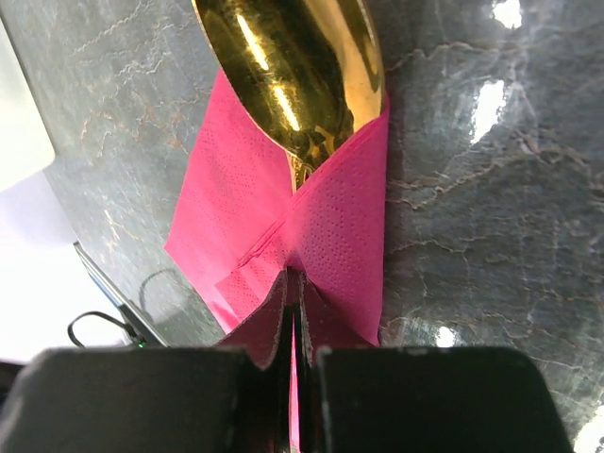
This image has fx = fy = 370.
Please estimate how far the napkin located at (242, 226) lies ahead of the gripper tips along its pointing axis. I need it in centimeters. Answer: 2.7
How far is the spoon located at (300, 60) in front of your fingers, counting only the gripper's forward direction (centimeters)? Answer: 1.3
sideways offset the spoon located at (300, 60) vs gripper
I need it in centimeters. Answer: 0.2 right
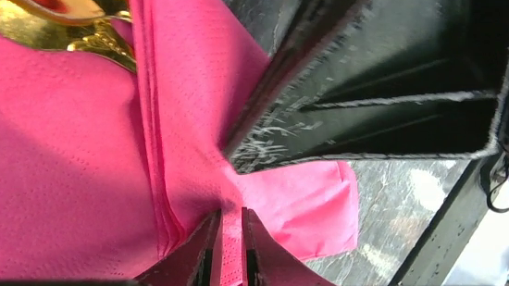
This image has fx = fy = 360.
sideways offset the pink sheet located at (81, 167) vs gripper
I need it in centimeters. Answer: 4.4 left
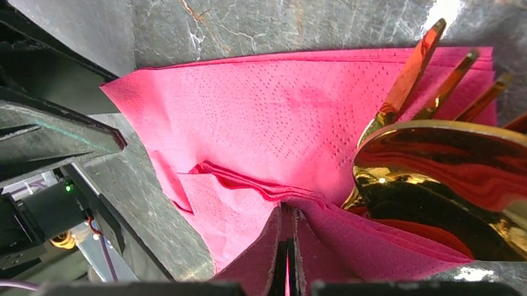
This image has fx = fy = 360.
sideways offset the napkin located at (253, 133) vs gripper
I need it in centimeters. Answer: 1.4 left
